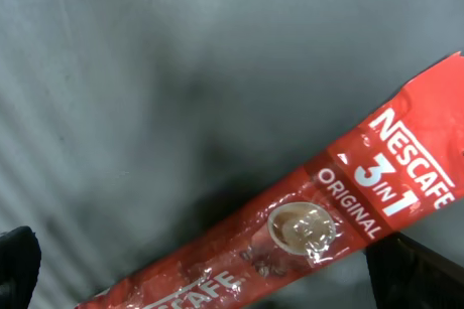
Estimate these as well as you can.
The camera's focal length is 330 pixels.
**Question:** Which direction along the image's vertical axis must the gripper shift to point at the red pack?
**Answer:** up

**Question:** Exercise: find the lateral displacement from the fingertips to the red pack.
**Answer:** right 5.3 cm

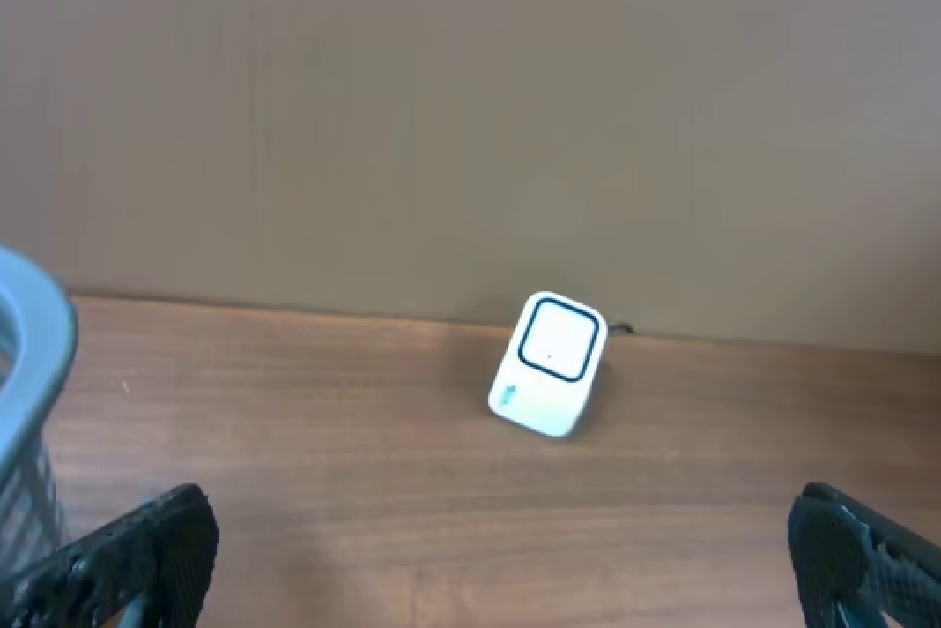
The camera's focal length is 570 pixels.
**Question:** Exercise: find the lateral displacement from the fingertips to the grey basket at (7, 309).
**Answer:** left 19.9 cm

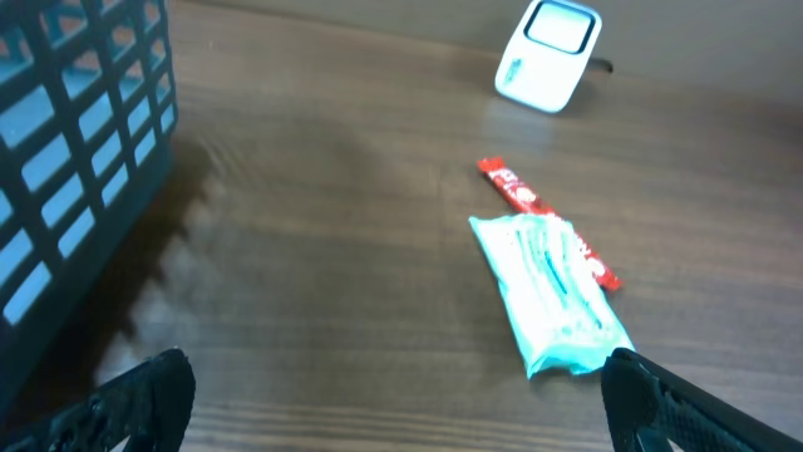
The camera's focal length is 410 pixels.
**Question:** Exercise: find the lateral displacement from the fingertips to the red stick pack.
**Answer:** right 9.9 cm

